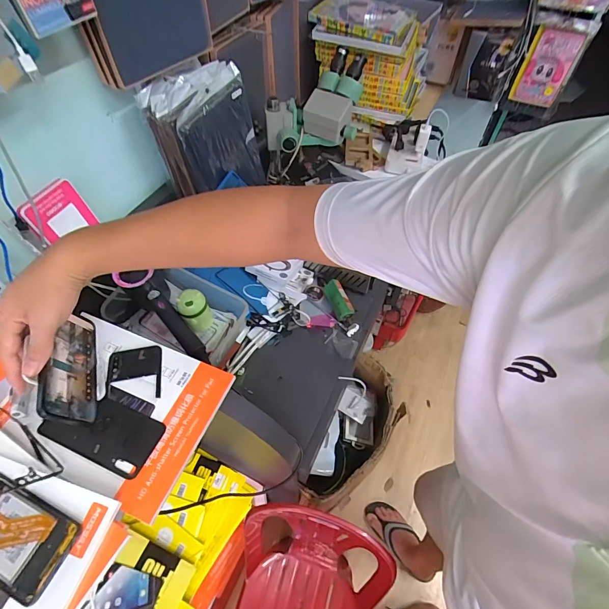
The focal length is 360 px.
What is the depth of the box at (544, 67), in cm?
119.9
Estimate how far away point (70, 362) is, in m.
0.454
